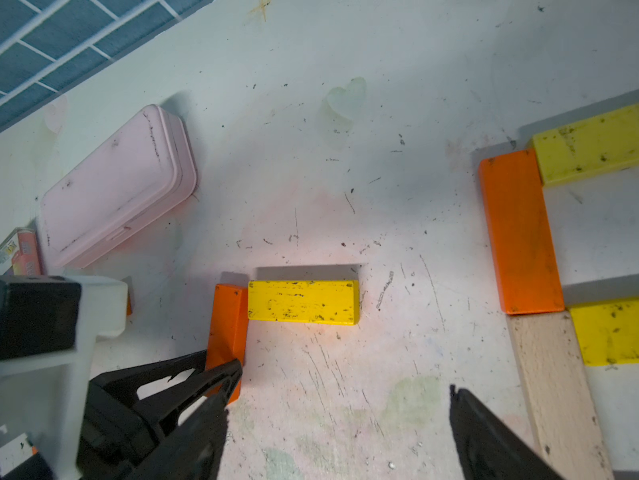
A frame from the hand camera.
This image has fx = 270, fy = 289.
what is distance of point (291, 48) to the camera Its depth is about 9.9 inches.
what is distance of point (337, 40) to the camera Its depth is about 9.2 inches.
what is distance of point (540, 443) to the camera Its depth is about 5.4 inches.
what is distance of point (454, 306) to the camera Its depth is about 6.9 inches.
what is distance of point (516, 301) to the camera Its depth is about 5.9 inches.
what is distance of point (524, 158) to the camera Its depth is about 6.1 inches.
